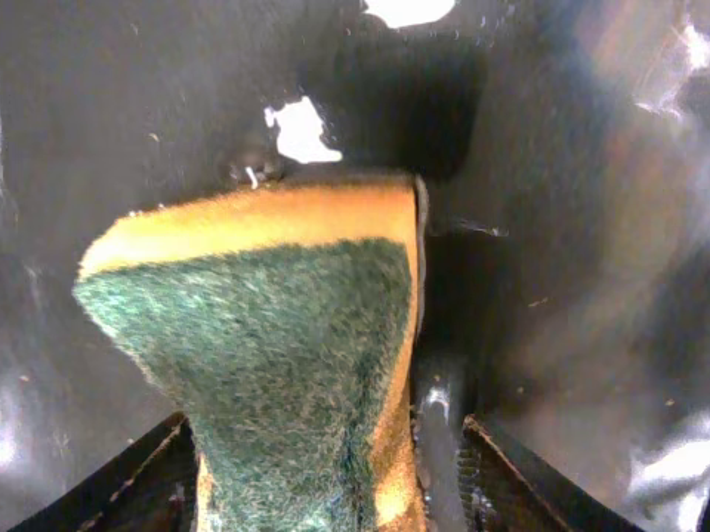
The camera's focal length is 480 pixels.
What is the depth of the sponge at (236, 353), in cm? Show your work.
Actual size ≈ 4.7 cm
Edge pixels: (124, 353), (411, 353)
Size in pixels = 411 - 124 = 287 px
Distance from the camera = focal length · actual size / size in pixels = 480 · 4.7 / 287 = 7.9 cm
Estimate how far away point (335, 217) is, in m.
0.07
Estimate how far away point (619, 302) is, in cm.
8.9
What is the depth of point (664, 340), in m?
0.09
